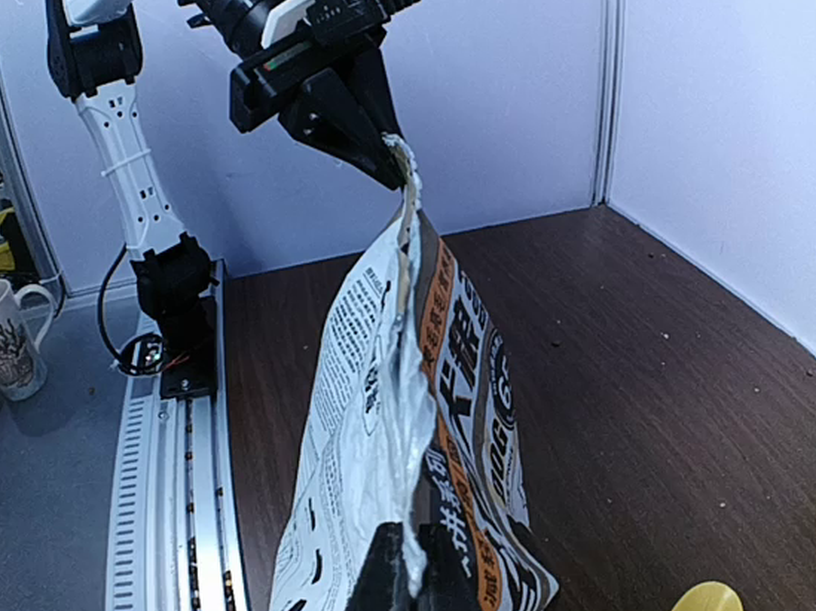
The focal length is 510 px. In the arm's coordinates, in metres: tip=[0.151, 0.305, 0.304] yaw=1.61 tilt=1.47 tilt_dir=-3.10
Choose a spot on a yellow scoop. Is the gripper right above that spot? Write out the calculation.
Yellow scoop: pixel (711, 607)
Spot straight below the gripper: below the image
Gap right in the image: about 0.200 m
Gap up in the image: about 0.052 m
Image right, in the arm's axes = (cos(yaw), sin(yaw)) = (cos(1.61), sin(1.61)) = (-0.039, 0.999)
Image up, in the arm's axes = (-sin(yaw), cos(yaw)) = (-0.999, -0.039)
Move = gap right * image right + gap up * image up = 0.200 * (-0.039, 0.999) + 0.052 * (-0.999, -0.039) = (-0.060, 0.198) m
New position = tip + move = (0.151, 0.305) + (-0.060, 0.198) = (0.091, 0.503) m
Length of the move = sqrt((-0.060)^2 + 0.198^2) = 0.207 m
Lined up (within 0.02 m)? 0.207 >= 0.02, so no
